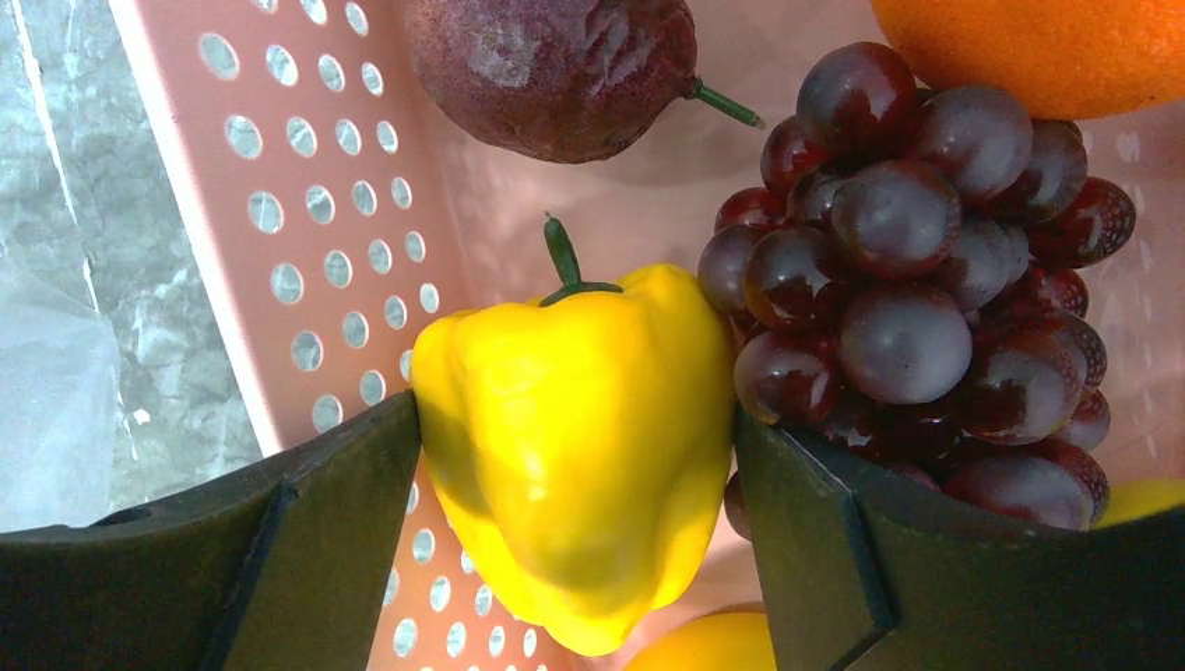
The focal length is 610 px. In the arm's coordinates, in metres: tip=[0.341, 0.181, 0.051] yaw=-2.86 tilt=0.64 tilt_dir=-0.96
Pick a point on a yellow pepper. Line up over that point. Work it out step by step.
Yellow pepper: at (573, 380)
Spot straight below the gripper: (579, 408)
Gap right in the image ~ 0.009 m
Gap up in the image ~ 0.020 m
Image right, in the arm's axes = (cos(yaw), sin(yaw)) = (cos(-2.86), sin(-2.86)) = (-0.961, -0.278)
Image up, in the arm's axes = (-sin(yaw), cos(yaw)) = (0.278, -0.961)
Move = gap right * image right + gap up * image up = 0.009 * (-0.961, -0.278) + 0.020 * (0.278, -0.961) = (-0.003, -0.022) m
Target = tip + move = (0.341, 0.181) + (-0.003, -0.022) = (0.338, 0.159) m
Length of the move = sqrt((-0.003)**2 + (-0.022)**2) = 0.022 m
Lined up to begin with (within 0.02 m)? 0.022 >= 0.02, so no
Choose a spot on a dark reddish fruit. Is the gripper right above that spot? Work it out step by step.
Dark reddish fruit: at (1087, 231)
Spot straight below the gripper: (579, 408)
Gap right in the image ~ 0.100 m
Gap up in the image ~ 0.046 m
Image right, in the arm's axes = (cos(yaw), sin(yaw)) = (cos(-2.86), sin(-2.86)) = (-0.961, -0.278)
Image up, in the arm's axes = (-sin(yaw), cos(yaw)) = (0.278, -0.961)
Move = gap right * image right + gap up * image up = 0.100 * (-0.961, -0.278) + 0.046 * (0.278, -0.961) = (-0.083, -0.072) m
Target = tip + move = (0.341, 0.181) + (-0.083, -0.072) = (0.258, 0.109) m
Length of the move = sqrt((-0.083)**2 + (-0.072)**2) = 0.110 m
Lined up (within 0.02 m)? 0.110 >= 0.02, so no
